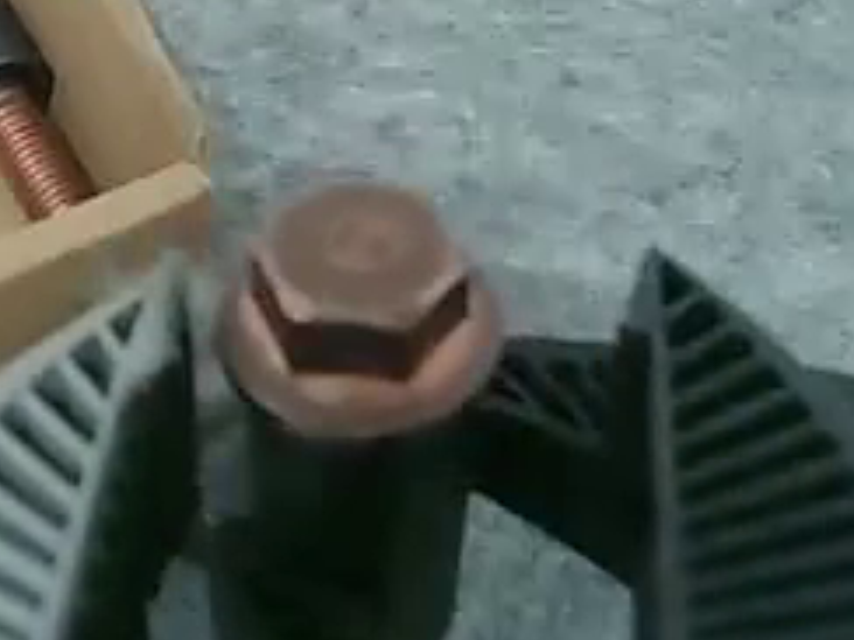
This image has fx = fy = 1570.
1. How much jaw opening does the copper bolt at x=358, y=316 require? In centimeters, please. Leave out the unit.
1.8
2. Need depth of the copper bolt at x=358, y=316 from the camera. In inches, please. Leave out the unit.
4.2
